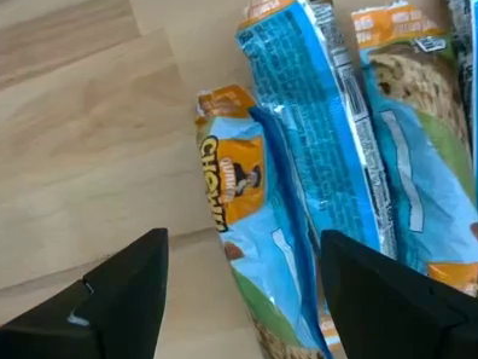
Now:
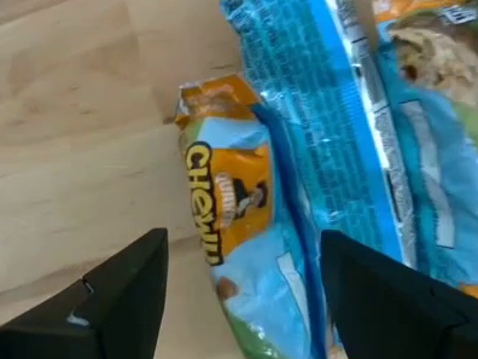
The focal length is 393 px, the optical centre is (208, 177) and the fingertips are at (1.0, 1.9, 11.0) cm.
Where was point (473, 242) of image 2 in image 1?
[436, 227]
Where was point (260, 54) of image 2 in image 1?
[265, 75]
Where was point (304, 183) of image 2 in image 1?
[300, 176]
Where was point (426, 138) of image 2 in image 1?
[400, 141]
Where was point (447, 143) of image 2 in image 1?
[415, 145]
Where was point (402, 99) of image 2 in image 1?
[380, 109]
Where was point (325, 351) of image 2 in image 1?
[316, 314]
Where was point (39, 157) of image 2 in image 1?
[101, 161]
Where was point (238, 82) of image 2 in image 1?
[239, 90]
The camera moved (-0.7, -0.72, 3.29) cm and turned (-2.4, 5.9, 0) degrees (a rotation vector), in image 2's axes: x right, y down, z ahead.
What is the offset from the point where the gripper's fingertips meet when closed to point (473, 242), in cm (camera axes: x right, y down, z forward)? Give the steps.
Match in image 1: (436, 227)
Lens distortion: small
Without the rotation = (436, 227) rotated by (2.4, -5.9, 0) degrees = (384, 208)
Shift in x = 384 - 473 = -89 px
Pixels from centre = 384 - 208 = 176 px
Depth = (focal length × move right - pixels from centre × move ahead) / shift = (393 × (-0.7) - 176 × 3.29) / (-89) = (-275.1 - 579.04) / (-89) = -854.14 / (-89) = 9.6 cm
Right of the camera = (x - centre x) × depth / focal length = (473 - 208) × 9.6 / 393 = 6.5 cm
Down from the camera = (y - centre y) × depth / focal length = (242 - 177) × 9.6 / 393 = 1.6 cm
Offset = (right, down, depth) - fingertips = (6.5, 1.6, 9.6) - (1.0, 1.9, 11.0) = (5.5, -0.3, -1.4) cm
Is that point where the fingertips would close? no
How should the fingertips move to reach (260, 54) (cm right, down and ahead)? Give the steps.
Match in image 1: (265, 75)
Lens distortion: small
Without the rotation = (265, 75) rotated by (2.4, -5.9, 0) degrees = (225, 58)
Shift in x = 225 - 260 = -35 px
Pixels from centre = 225 - 208 = 17 px
Depth = (focal length × move right - pixels from centre × move ahead) / shift = (393 × (-0.7) - 17 × 3.29) / (-35) = (-275.1 - 55.93) / (-35) = -331.03 / (-35) = 9.5 cm
Right of the camera = (x - centre x) × depth / focal length = (260 - 208) × 9.5 / 393 = 1.3 cm
Down from the camera = (y - centre y) × depth / focal length = (54 - 177) × 9.5 / 393 = -3.0 cm
Offset = (right, down, depth) - fingertips = (1.3, -3.0, 9.5) - (1.0, 1.9, 11.0) = (0.3, -4.9, -1.5) cm
Is that point where the fingertips would close? no
